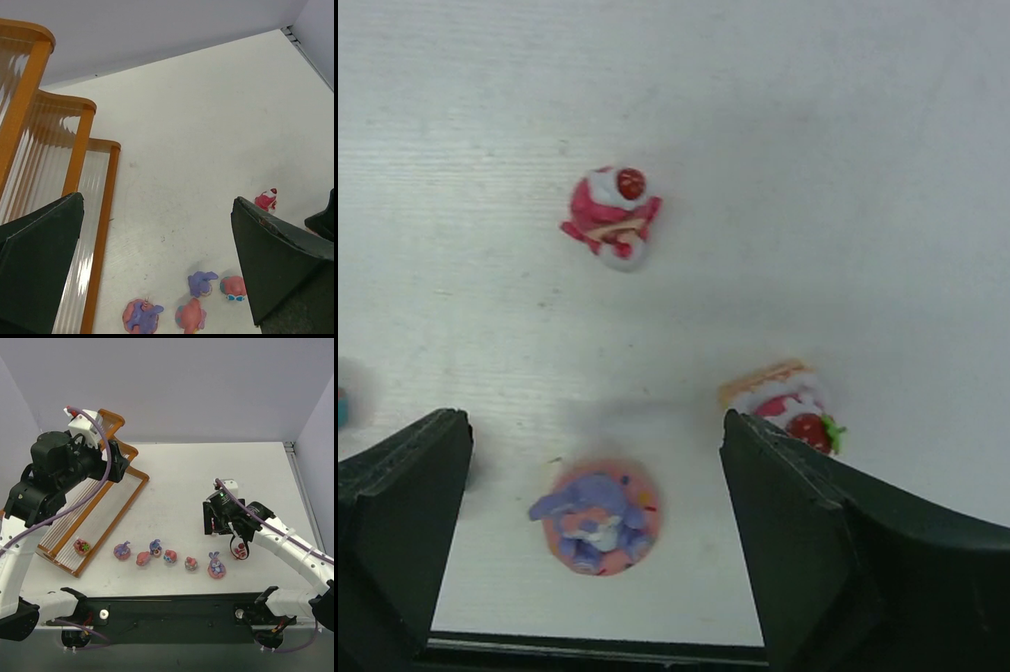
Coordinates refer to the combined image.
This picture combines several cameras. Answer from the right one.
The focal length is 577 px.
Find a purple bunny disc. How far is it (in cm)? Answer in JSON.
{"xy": [597, 516], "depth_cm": 27.0}
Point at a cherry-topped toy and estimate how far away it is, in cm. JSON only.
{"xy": [614, 213], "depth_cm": 24.4}
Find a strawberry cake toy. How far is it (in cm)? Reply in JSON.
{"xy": [785, 402], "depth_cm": 26.6}
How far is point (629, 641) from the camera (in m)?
0.327
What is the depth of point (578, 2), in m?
0.287
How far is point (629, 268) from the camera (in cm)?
29.7
